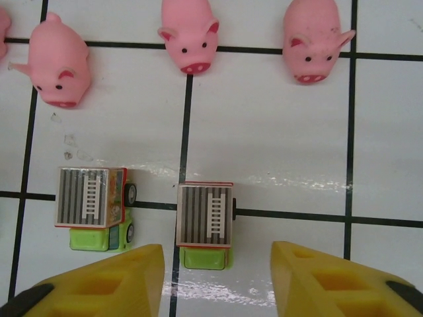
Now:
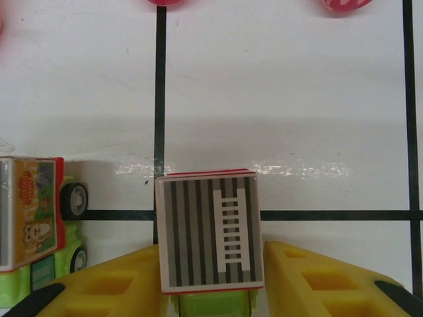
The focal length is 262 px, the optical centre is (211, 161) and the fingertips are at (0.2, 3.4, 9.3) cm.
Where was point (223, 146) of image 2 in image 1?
[224, 166]
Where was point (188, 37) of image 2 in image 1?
[206, 94]
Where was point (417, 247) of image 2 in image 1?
[348, 241]
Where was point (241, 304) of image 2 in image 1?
[219, 258]
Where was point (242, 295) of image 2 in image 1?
[220, 253]
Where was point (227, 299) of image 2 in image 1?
[211, 255]
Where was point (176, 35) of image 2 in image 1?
[198, 92]
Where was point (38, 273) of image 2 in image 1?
[111, 234]
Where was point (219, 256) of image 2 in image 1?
[208, 229]
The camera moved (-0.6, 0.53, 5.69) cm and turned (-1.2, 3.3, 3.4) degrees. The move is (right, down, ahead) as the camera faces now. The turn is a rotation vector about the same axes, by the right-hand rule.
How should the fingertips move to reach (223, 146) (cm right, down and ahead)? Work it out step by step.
Match in image 1: (224, 166)
Lens distortion: small
Corrected for the turn = (224, 166) rotated by (1.2, -3.3, -3.4) degrees = (209, 160)
Disparity in x = 209 − 223 = -14 px
Pixels from centre = 209 − 211 = -2 px
Depth = (focal length × move right − pixels from centre × move ahead) ÷ disparity = (262 × (-0.6) − (-2) × 5.69) ÷ (-14) = (-157.2 − (-11.38)) ÷ (-14) = -145.82 ÷ (-14) = 10.4 cm
Right of the camera = (x − centre x) × depth ÷ focal length = (223 − 211) × 10.4 ÷ 262 = 0.5 cm
Down from the camera = (y − centre y) × depth ÷ focal length = (146 − 161) × 10.4 ÷ 262 = -0.6 cm
From the fingertips = (right, down, depth) − fingertips = (0.5, -0.6, 10.4) − (0.2, 3.4, 9.3) = (0.3, -4.0, 1.1) cm
Between the fingers? no
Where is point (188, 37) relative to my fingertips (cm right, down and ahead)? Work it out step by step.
Match in image 1: (206, 94)
Lens distortion: small
Corrected for the turn = (206, 94) rotated by (1.2, -3.3, -3.4) degrees = (187, 89)
Disparity in y = 89 − 37 = 52 px
Pixels from centre = 89 − 161 = -72 px
Depth = (focal length × move down − pixels from centre × move ahead) ÷ disparity = (262 × 0.53 − (-72) × 5.69) ÷ 52 = (138.86 − (-409.68)) ÷ 52 = 548.54 ÷ 52 = 10.5 cm
Right of the camera = (x − centre x) × depth ÷ focal length = (188 − 211) × 10.5 ÷ 262 = -0.9 cm
Down from the camera = (y − centre y) × depth ÷ focal length = (37 − 161) × 10.5 ÷ 262 = -5.0 cm
From the fingertips = (right, down, depth) − fingertips = (-0.9, -5.0, 10.5) − (0.2, 3.4, 9.3) = (-1.1, -8.4, 1.2) cm
Between the fingers? no
